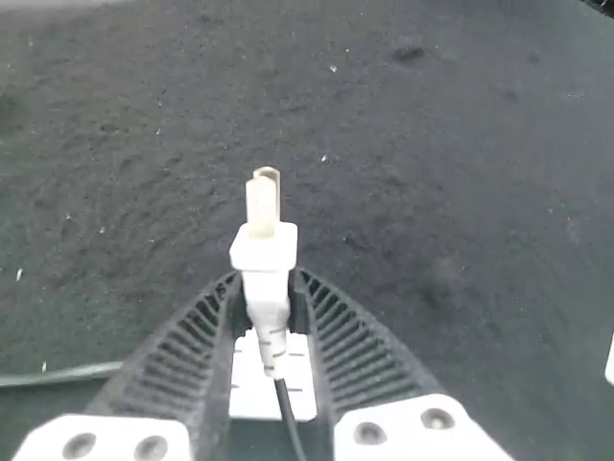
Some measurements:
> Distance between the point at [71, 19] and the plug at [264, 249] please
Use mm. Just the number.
195
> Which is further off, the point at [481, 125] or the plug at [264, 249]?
point at [481, 125]
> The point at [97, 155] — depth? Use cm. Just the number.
19.7
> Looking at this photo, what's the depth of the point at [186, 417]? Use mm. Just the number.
78
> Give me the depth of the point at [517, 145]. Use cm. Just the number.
24.4
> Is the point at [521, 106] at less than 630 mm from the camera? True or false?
true
